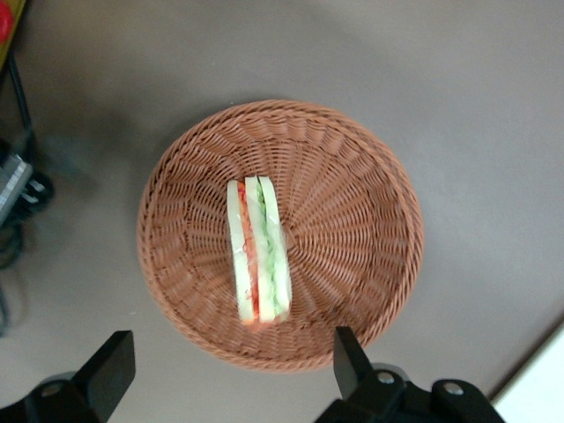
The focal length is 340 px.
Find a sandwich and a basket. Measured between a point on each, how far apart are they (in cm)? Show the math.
Sandwich: at (263, 282), depth ≈ 30.0 cm
Basket: at (349, 206), depth ≈ 37.8 cm
Gap in the image plane ≈ 11.4 cm
Depth gap = 37.8 − 30.0 = 7.8 cm
Distance = √(gap in the image plane² + depth gap²) = √(11.4² + 7.8²) = 13.8 cm
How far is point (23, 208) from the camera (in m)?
0.375
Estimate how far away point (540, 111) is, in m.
0.366
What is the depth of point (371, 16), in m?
0.347
